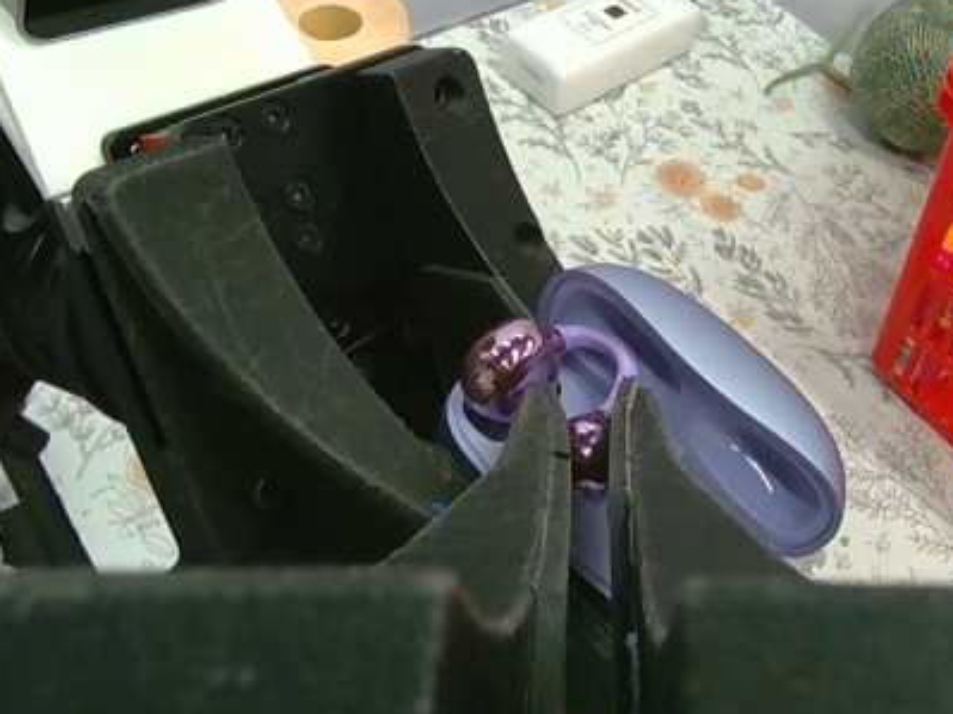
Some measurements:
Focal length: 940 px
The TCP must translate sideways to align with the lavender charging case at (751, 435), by 1.0 inches to the right.
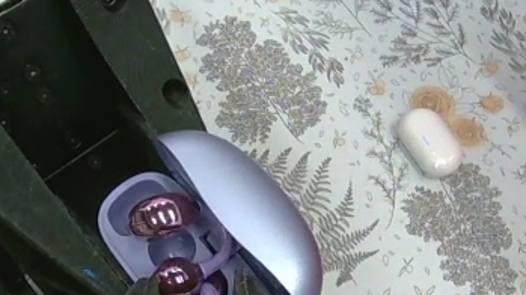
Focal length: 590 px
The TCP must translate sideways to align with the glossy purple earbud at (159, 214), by 0.4 inches to the left.
